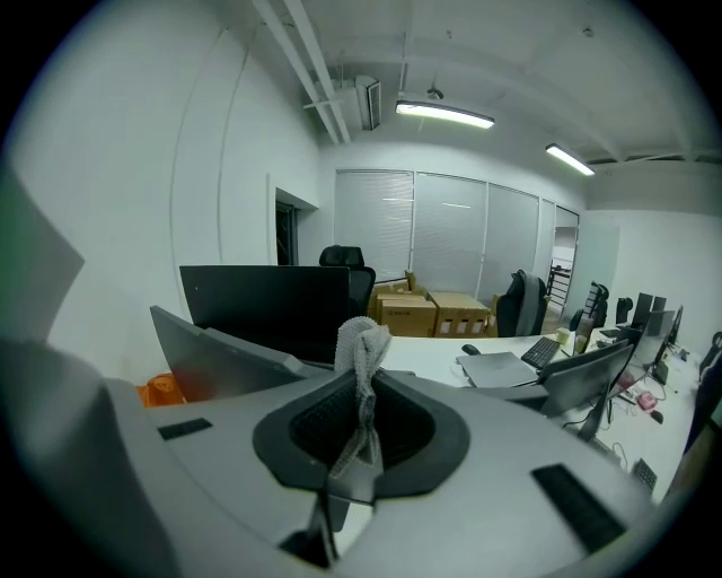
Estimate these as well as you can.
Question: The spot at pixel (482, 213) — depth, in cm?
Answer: It's about 225.6 cm away.

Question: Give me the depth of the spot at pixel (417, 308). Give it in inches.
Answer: Looks like 79.3 in.

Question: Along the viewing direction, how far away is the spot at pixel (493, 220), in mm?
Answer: Depth: 2257 mm.

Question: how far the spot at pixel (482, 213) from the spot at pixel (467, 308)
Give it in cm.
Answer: Estimated: 154.7 cm.

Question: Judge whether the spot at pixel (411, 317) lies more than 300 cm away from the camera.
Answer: no

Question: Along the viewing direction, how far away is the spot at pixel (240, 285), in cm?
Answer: Roughly 43.2 cm.

